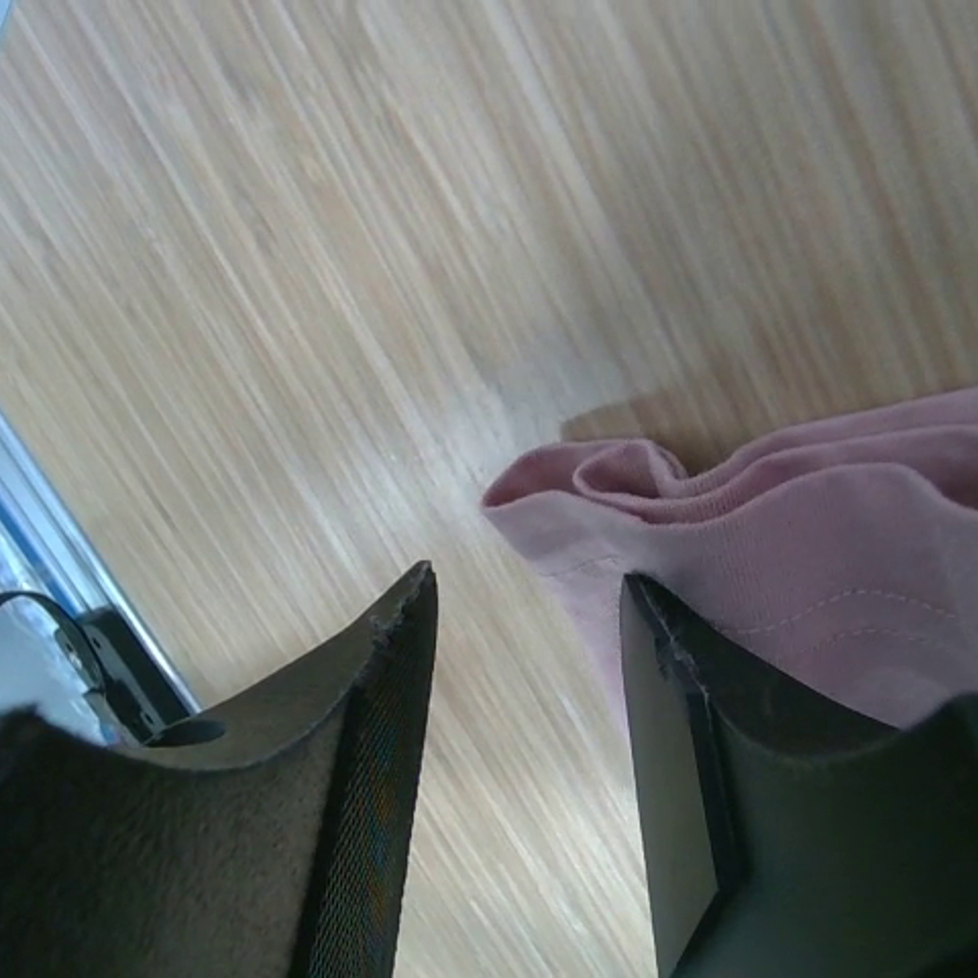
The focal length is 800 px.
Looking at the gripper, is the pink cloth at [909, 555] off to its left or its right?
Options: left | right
right
